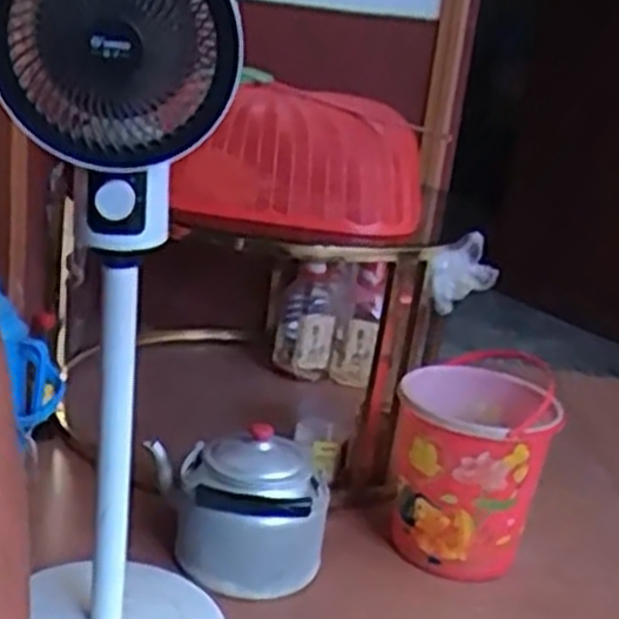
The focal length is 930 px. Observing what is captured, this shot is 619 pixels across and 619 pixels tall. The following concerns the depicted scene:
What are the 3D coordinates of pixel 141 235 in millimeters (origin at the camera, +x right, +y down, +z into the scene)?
(-167, -73, 923)

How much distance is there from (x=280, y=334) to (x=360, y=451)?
52.8 cm

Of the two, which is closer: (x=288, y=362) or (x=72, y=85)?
(x=72, y=85)

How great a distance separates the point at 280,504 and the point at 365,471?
33.5cm

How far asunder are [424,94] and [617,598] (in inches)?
40.19

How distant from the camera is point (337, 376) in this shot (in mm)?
1983

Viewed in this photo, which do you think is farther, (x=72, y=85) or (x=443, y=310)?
(x=443, y=310)

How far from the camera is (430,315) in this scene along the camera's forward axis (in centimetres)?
146.7

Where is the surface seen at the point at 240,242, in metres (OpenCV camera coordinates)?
(-0.105, -0.101, 1.414)

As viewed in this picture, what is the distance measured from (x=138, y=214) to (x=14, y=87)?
16.7 cm

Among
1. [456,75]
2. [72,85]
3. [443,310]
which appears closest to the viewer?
[72,85]

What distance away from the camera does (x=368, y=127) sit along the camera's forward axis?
142.1 cm

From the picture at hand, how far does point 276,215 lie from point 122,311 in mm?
457

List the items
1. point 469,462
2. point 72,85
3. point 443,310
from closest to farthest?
point 72,85 < point 469,462 < point 443,310

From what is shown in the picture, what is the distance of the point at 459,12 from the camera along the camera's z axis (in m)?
1.773

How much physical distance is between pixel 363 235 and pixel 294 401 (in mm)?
639

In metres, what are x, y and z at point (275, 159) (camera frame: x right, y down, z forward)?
(-0.051, -0.227, 1.409)

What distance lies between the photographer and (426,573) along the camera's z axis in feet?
4.650

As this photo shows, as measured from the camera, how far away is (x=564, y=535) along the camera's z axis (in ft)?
4.813

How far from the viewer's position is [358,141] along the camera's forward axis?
1.415 m

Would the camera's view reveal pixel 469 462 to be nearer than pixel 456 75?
Yes

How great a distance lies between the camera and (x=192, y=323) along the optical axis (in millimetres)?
2102

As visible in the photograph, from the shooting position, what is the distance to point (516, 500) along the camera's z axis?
4.399ft
